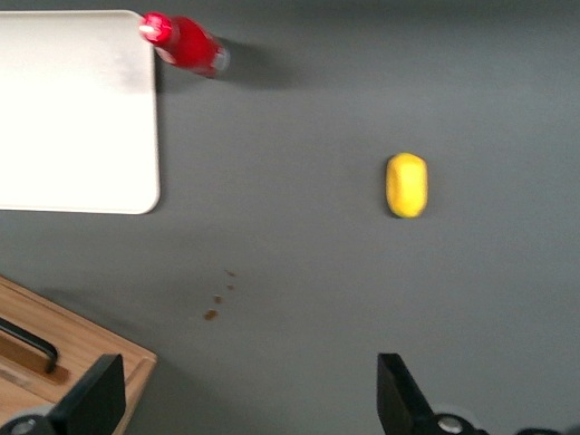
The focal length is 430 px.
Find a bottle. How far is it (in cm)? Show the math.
Location: (184, 46)
Endpoints: (174, 65), (194, 21)
Apparent size = √((194 − 174)² + (65 − 21)²) = 48 px
Actual size ≈ 4.9 cm
Distance from the camera = focal length × actual size / apparent size = 430 × 4.9 / 48 = 43.9 cm
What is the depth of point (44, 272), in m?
0.634
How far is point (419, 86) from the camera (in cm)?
53.8
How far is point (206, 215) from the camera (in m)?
0.596
